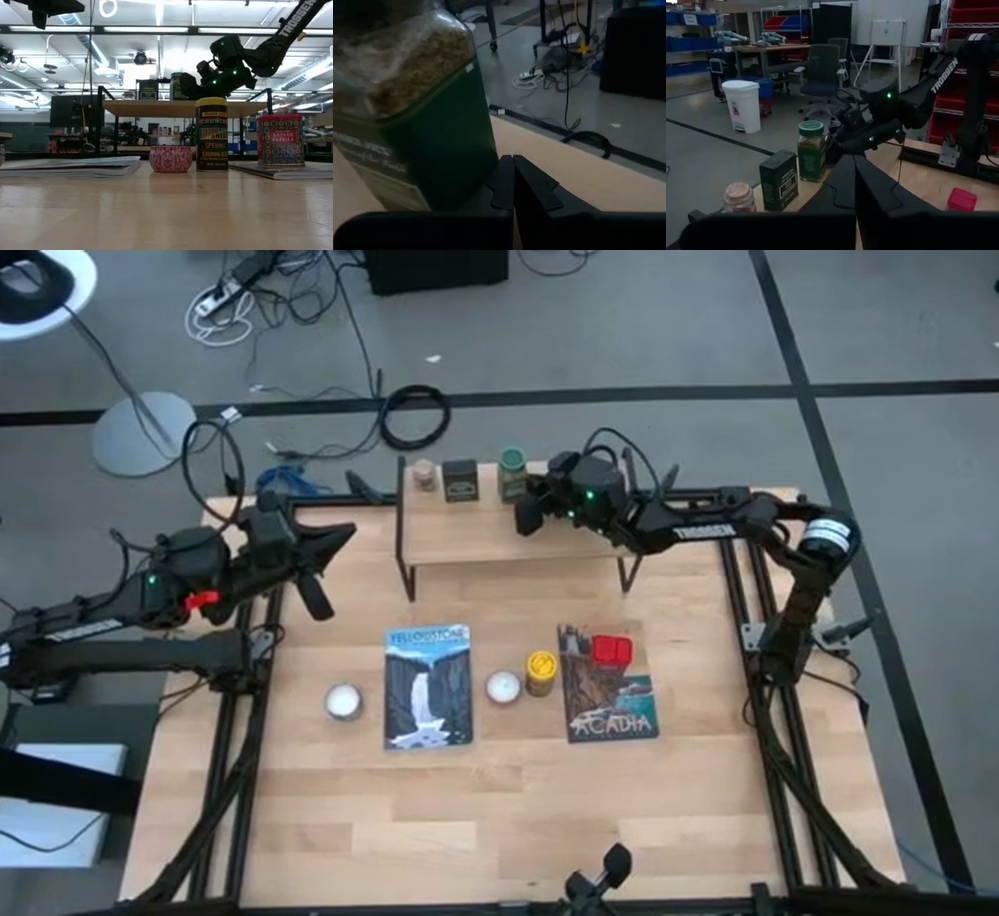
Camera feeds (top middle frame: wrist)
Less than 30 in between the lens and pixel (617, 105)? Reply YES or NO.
NO

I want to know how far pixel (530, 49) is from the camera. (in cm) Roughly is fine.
about 283 cm

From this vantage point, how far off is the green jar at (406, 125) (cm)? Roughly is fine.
about 7 cm

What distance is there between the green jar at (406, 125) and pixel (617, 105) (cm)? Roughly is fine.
about 184 cm

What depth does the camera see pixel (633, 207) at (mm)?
about 97 mm

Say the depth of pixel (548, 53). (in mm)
about 2555 mm

